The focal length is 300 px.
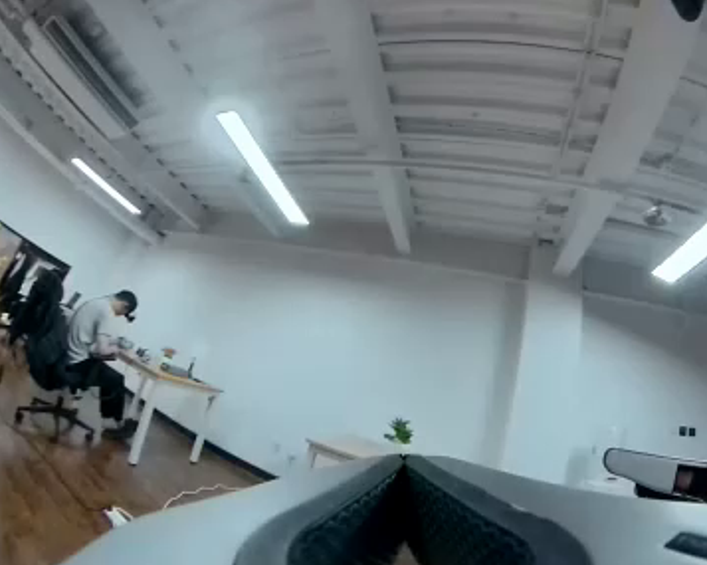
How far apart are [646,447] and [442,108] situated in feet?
10.338

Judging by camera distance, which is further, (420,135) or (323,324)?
(323,324)

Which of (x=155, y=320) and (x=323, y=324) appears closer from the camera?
(x=323, y=324)

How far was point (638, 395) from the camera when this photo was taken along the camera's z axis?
1760mm

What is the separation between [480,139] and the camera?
1.817 m

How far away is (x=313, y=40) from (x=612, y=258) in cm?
309.2

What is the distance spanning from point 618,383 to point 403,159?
2.613m

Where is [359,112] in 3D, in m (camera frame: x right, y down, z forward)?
(0.010, -1.045, 1.728)

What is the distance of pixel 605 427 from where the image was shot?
1633mm

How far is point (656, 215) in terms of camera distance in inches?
46.14

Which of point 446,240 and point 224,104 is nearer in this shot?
point 224,104

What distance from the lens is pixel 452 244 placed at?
287.9cm

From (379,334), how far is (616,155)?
233.7cm

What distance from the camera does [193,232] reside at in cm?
438.9

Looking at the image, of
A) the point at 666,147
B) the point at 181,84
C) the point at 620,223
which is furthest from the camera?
the point at 181,84

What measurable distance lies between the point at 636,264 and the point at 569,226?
1100mm

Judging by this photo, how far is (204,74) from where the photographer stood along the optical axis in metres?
2.118

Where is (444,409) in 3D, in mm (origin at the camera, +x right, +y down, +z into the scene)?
(756, 1090, 2344)

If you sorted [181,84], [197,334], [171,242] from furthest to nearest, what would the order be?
[171,242]
[197,334]
[181,84]

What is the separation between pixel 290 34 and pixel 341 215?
193.7 centimetres

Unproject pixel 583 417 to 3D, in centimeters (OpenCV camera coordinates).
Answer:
(186.8, 112.2, 188.5)

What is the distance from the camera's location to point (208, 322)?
3.576 meters

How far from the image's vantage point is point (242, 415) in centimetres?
294.1
